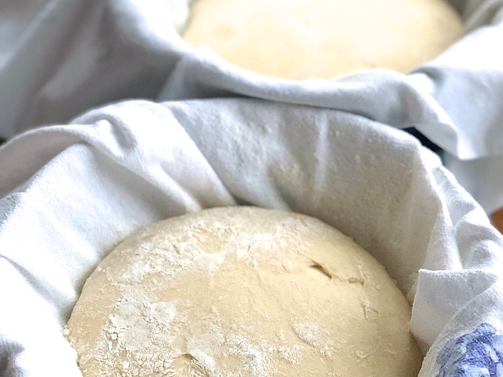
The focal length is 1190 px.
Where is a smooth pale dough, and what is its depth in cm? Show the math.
Location: (245, 327)
Edge pixels: (71, 315), (413, 339)
Apparent size = sqrt((413 - 71)^2 + (339 - 315)^2) = 343 px
Physical size: about 18.5 cm
Depth = focal length * physical size / apparent size = 1190 * 18.5 / 343 = 64.2 cm
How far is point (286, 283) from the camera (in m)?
0.669
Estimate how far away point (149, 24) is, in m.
0.813
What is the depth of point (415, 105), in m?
0.736
